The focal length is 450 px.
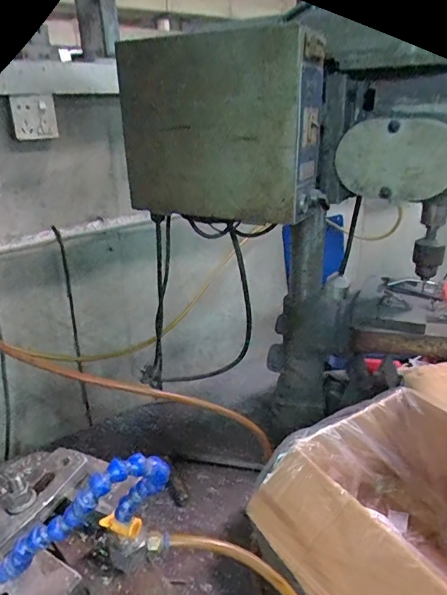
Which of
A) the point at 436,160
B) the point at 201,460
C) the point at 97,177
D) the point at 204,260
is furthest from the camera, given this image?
the point at 204,260

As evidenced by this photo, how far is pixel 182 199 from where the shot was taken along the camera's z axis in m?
0.742

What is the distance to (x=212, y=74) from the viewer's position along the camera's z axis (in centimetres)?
64.3

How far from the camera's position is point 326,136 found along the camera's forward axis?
745 mm

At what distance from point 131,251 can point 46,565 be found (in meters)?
0.865

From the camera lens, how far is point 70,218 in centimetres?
106.4

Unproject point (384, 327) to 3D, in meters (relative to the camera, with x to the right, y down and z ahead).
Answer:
(0.287, 0.054, 0.799)

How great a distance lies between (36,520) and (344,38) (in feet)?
2.475

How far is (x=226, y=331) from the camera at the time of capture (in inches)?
56.34

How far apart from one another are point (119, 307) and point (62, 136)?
1.470 feet

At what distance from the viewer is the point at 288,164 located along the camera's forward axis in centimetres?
63.8

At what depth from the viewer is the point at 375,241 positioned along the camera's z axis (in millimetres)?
1487

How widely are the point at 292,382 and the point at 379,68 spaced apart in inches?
24.14

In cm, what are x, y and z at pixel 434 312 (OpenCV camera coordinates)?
(39.8, 2.9, 84.5)

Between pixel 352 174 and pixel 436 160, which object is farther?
pixel 352 174

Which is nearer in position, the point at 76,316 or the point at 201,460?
the point at 201,460

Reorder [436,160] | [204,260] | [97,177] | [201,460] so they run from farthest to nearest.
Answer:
[204,260] > [97,177] > [201,460] > [436,160]

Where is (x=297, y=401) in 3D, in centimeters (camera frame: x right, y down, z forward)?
(15.6, 22.1, 94.9)

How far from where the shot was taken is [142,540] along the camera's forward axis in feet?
1.319

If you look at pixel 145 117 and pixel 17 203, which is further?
pixel 17 203

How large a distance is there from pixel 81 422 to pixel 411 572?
0.915 m

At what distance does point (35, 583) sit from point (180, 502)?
0.509m

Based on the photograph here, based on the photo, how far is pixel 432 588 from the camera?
47.9 centimetres
